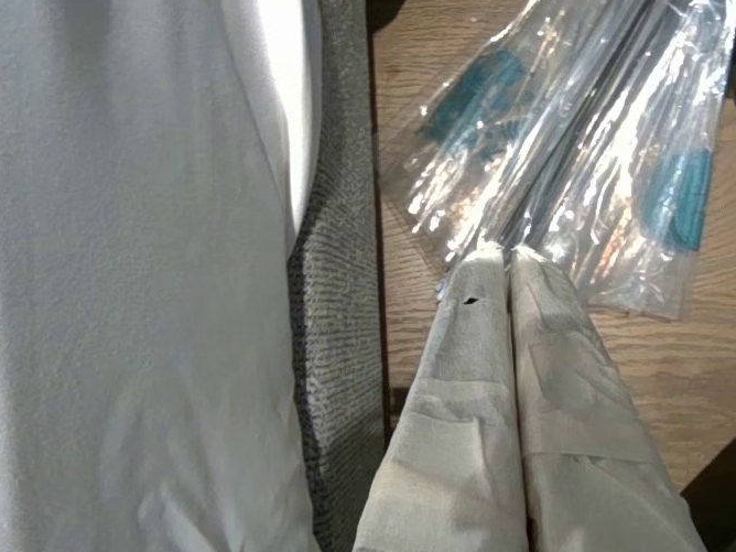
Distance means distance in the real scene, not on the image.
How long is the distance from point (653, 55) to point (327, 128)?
0.33 metres

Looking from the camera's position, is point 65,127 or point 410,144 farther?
point 410,144

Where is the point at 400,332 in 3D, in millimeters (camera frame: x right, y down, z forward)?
(30, 52, 651)

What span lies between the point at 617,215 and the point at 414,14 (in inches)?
10.52

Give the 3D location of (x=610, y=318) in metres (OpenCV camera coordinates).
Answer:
(0.218, 0.039, 0.623)

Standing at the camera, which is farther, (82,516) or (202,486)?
(202,486)

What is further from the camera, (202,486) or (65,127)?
(202,486)

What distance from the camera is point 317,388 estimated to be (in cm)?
33.8

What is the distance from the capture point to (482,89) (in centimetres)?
60.4

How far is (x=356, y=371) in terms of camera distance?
42.0 cm

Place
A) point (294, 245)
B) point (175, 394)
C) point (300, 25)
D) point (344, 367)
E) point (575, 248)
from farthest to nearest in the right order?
point (575, 248) > point (344, 367) > point (294, 245) > point (300, 25) > point (175, 394)

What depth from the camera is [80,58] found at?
15.5cm

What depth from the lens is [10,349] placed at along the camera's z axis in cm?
13.5

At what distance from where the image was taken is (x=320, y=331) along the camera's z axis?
0.35m

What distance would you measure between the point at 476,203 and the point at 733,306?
0.25 metres

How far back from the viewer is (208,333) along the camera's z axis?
0.717 feet

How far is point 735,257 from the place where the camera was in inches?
23.96

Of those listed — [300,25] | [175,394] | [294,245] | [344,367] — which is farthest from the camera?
[344,367]

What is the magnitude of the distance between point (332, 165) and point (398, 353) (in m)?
0.30

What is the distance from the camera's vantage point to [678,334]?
0.61 m

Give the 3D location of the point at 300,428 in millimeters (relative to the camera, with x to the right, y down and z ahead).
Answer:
(-30, 67, 313)

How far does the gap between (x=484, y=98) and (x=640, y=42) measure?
0.438 feet

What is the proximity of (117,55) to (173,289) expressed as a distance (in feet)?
0.20
